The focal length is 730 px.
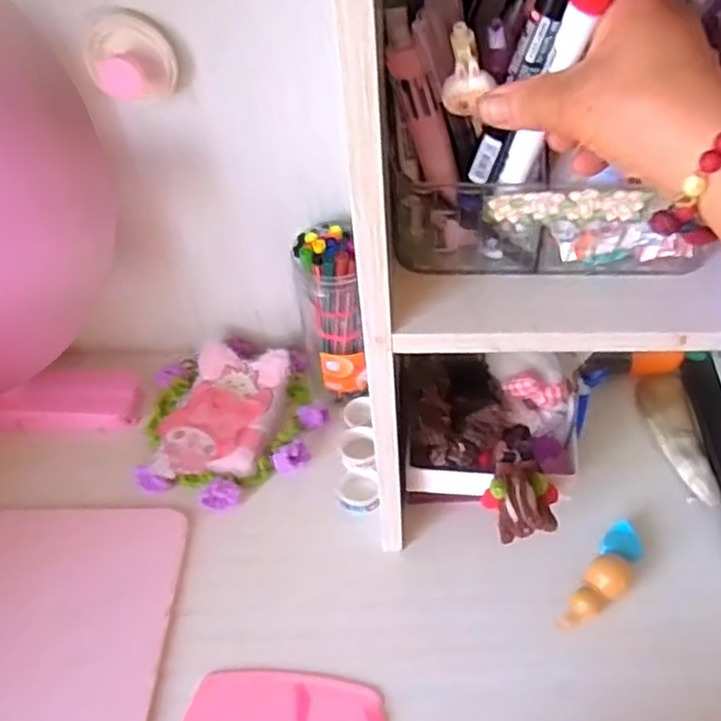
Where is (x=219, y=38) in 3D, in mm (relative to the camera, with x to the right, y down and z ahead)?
(-89, -205, 487)

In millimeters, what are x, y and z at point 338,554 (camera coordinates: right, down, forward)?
(-16, 153, 569)

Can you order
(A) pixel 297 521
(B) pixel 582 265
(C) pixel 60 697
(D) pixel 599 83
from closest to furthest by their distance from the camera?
(D) pixel 599 83, (B) pixel 582 265, (C) pixel 60 697, (A) pixel 297 521

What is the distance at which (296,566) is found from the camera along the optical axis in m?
0.57

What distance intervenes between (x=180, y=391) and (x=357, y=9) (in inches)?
18.16

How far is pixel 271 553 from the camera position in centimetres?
57.0

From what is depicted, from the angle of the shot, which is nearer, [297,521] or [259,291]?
[297,521]

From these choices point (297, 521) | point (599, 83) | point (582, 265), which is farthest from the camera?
point (297, 521)

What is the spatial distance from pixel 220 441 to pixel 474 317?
0.29m

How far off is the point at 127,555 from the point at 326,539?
150mm

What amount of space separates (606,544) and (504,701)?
139 millimetres

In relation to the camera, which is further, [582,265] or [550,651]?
[550,651]

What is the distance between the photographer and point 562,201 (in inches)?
14.45

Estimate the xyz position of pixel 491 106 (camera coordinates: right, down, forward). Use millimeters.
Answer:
(58, -111, 322)

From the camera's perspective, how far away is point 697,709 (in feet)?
1.50

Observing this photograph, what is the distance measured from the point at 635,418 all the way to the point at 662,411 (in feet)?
0.08

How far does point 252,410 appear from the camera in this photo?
0.62 m

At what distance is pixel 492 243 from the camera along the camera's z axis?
0.39 meters

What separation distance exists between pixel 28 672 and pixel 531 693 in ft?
1.11

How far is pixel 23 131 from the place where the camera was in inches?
28.83

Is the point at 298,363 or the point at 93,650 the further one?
the point at 298,363

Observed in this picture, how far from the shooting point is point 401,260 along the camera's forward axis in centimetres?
41.4

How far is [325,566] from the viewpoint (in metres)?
0.56
